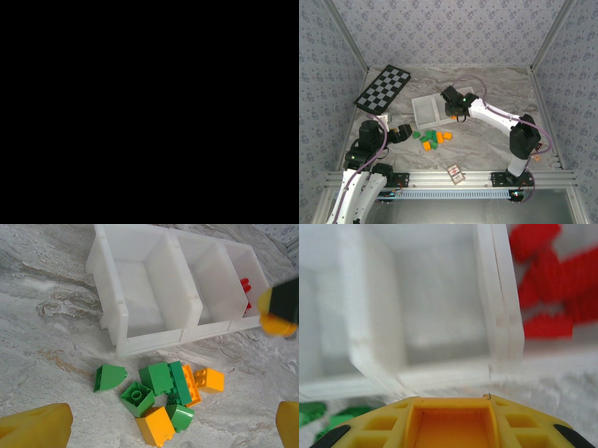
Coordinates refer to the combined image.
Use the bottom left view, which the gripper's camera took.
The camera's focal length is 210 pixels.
Left/right offset of the tray at (x=152, y=342) with respect to the end effector? -> For the tray at (x=152, y=342): 28 mm to the left.
